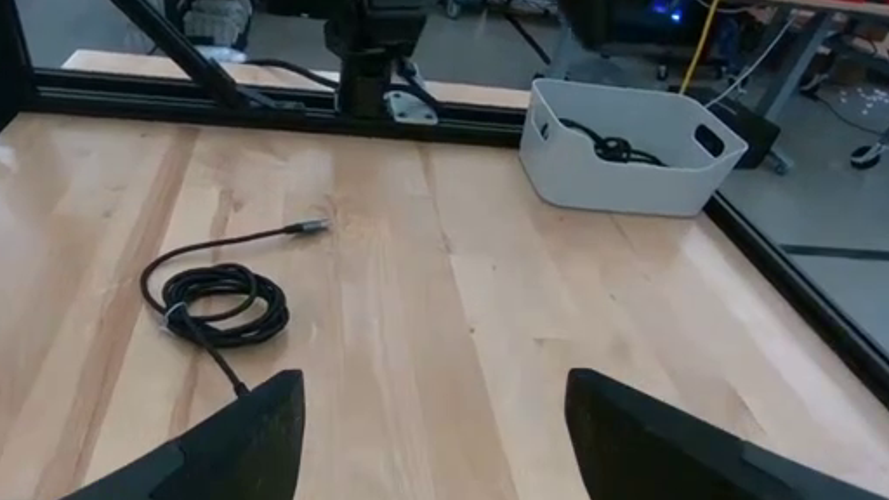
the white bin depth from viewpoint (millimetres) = 615
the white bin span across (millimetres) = 202
